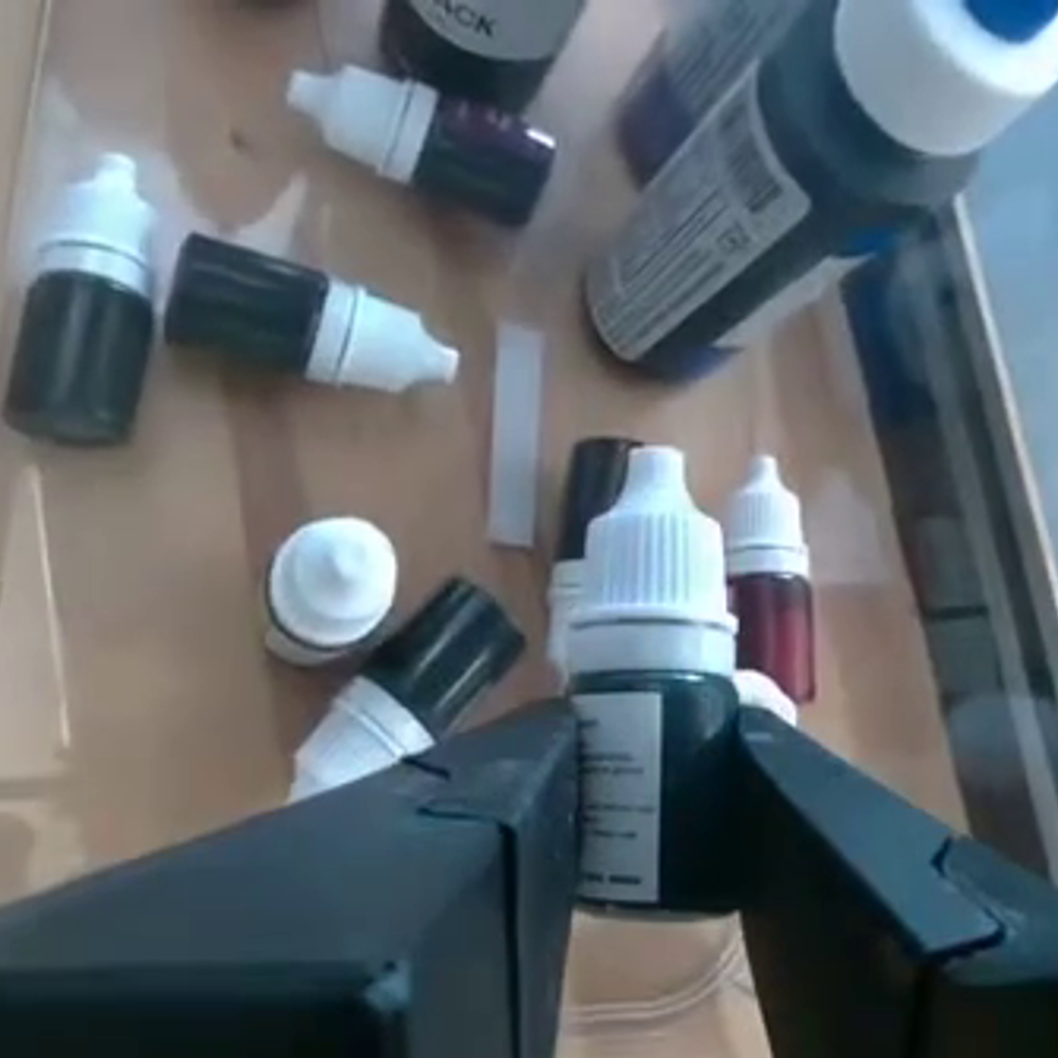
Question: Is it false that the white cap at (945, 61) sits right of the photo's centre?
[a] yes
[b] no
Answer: [b] no

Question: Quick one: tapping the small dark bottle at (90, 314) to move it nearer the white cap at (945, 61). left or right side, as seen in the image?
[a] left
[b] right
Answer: [a] left

